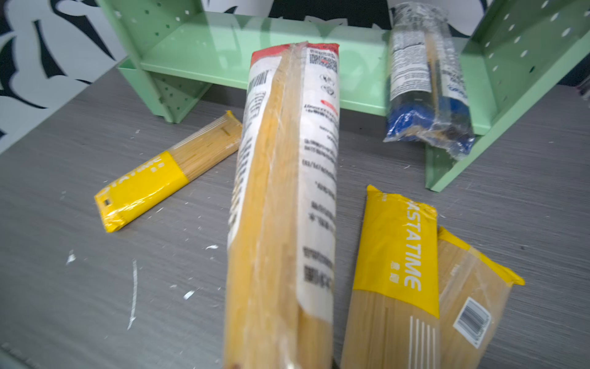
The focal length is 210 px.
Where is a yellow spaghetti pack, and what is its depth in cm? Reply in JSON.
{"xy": [134, 192], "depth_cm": 31.8}
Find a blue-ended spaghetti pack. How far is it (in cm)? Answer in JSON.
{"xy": [429, 117], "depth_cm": 19.1}
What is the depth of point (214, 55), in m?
0.327
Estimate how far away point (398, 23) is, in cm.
29.6
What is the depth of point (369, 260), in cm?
24.4
